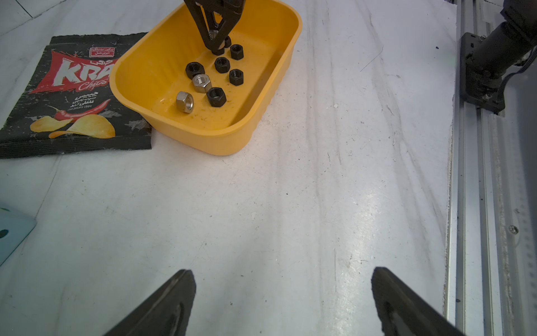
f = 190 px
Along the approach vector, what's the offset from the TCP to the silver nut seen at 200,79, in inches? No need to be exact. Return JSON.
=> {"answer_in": 9}
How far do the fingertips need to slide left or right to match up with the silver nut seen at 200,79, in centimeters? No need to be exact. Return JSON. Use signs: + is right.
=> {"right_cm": -11}
